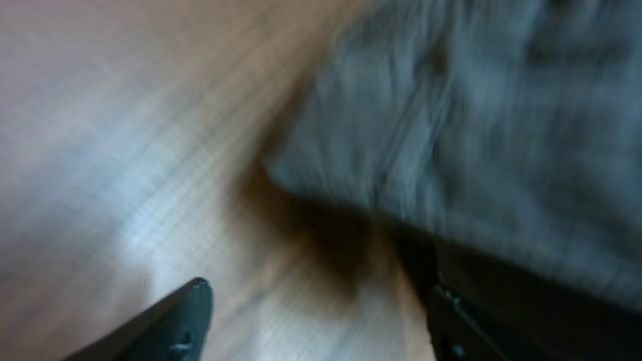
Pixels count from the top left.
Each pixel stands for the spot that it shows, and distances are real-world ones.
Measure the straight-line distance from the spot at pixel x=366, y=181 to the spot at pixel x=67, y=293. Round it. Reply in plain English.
Approximately 13 centimeters.
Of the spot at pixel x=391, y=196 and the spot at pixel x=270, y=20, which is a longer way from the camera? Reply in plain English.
The more distant is the spot at pixel x=270, y=20.
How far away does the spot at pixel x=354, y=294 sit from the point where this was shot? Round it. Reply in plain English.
Maybe 22 centimeters.
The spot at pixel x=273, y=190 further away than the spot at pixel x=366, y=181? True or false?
true
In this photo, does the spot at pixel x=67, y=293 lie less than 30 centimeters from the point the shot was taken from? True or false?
true
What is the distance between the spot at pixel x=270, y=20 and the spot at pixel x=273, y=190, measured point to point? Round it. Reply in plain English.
That's roughly 12 centimeters.
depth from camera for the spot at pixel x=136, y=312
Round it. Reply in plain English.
That's 15 centimeters.
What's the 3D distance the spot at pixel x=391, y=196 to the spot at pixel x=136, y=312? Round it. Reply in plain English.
Roughly 13 centimeters.
